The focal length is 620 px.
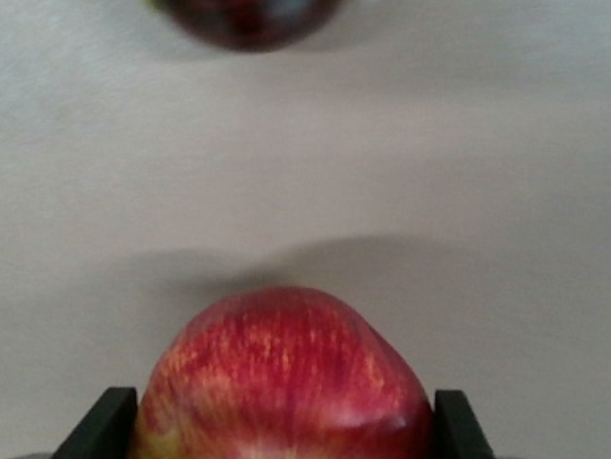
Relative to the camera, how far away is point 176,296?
0.206 meters

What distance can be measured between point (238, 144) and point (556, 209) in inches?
4.17

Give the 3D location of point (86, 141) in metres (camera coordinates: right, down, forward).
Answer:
(-0.068, -0.028, 0.192)

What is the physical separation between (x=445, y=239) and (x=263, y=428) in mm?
99

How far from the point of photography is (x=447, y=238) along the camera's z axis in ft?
0.662

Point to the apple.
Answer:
[282, 436]

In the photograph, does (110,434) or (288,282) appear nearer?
(110,434)

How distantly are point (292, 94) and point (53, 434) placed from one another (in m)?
0.146

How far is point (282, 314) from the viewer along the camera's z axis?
0.145 meters

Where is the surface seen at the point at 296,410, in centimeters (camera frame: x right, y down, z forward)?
(-0.2, 3.7, 12.9)

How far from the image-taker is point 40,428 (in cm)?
22.0

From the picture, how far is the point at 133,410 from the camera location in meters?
0.157

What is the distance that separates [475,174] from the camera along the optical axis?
0.642ft

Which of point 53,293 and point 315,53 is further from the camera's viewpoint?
point 53,293

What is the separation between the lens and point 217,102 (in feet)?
0.619

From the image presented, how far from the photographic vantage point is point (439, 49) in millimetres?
184

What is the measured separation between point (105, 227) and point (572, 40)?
158mm
